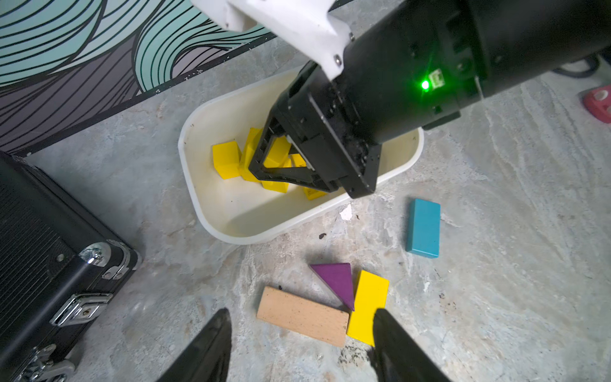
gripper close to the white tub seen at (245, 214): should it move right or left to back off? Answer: right
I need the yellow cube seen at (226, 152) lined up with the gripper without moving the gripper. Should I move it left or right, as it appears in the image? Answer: right
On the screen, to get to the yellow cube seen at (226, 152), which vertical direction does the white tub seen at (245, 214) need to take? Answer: up
